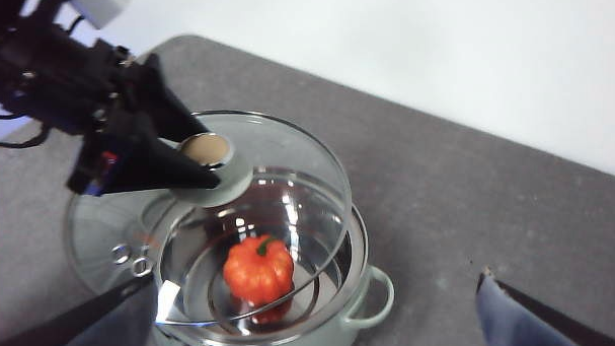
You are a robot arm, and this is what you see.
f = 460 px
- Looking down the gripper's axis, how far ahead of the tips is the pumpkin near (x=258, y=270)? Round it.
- 33 cm.
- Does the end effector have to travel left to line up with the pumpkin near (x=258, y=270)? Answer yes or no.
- Yes.
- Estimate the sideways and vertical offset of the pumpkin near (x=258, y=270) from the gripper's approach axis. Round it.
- Left by 7 cm, down by 19 cm.
